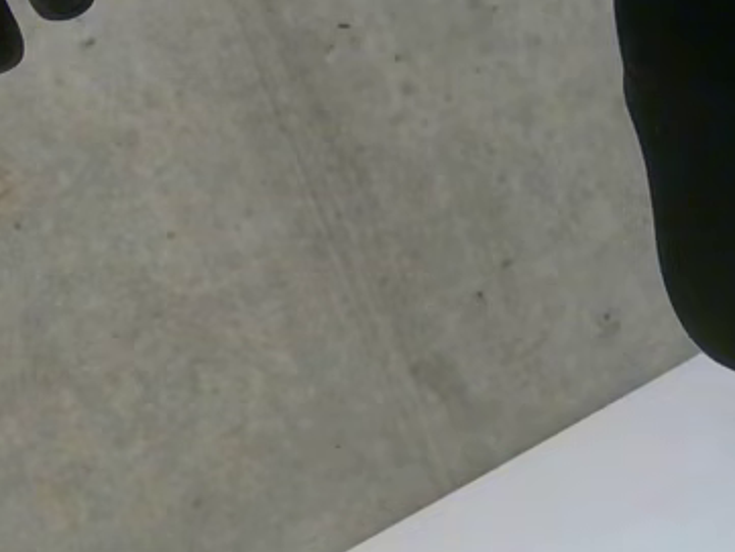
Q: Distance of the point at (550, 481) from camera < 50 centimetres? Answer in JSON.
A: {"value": false}
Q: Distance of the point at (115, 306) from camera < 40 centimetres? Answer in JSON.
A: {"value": false}
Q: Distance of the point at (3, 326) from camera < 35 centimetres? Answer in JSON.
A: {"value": false}
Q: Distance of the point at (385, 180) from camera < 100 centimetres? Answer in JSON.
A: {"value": true}
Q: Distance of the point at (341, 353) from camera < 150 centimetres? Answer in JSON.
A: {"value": true}
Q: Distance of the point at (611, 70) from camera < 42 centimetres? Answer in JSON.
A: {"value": false}
